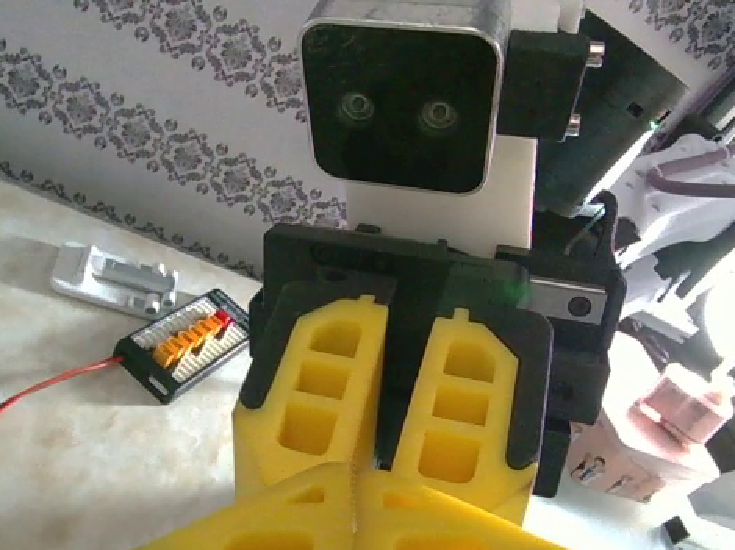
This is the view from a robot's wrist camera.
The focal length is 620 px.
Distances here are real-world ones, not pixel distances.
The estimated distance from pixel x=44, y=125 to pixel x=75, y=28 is 0.116 m.
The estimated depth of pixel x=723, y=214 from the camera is 0.416 m.
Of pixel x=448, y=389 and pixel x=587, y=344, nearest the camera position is pixel x=448, y=389.
